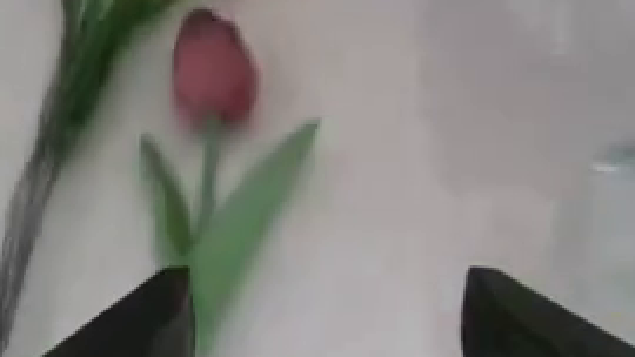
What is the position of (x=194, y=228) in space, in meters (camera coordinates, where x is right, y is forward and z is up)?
(-0.046, 0.279, -0.019)

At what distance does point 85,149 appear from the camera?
300 mm

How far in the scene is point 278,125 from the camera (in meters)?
0.30

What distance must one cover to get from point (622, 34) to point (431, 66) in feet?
0.27

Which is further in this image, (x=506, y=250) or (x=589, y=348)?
(x=506, y=250)

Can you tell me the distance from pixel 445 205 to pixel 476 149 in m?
0.03

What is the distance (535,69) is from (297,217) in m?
0.12

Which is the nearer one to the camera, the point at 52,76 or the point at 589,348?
the point at 589,348

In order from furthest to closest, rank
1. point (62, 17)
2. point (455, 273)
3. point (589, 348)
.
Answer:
point (62, 17) → point (455, 273) → point (589, 348)

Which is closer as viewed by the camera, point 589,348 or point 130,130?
point 589,348

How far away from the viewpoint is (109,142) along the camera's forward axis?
0.30 m

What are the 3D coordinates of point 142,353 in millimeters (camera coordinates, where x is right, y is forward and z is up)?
(-18, 75, -18)

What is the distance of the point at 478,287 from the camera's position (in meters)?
0.10

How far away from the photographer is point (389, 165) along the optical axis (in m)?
0.30

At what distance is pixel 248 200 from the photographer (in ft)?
0.94

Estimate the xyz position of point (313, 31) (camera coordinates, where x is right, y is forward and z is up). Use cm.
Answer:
(-0.2, 32.9, 6.3)

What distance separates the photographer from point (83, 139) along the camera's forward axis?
302mm

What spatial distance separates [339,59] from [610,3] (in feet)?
0.39

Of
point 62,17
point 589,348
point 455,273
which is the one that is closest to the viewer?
point 589,348

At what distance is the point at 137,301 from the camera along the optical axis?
8.9cm

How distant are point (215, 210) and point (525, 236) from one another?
4.49 inches

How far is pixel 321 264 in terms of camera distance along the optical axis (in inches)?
10.89

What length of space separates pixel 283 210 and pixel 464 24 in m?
0.12
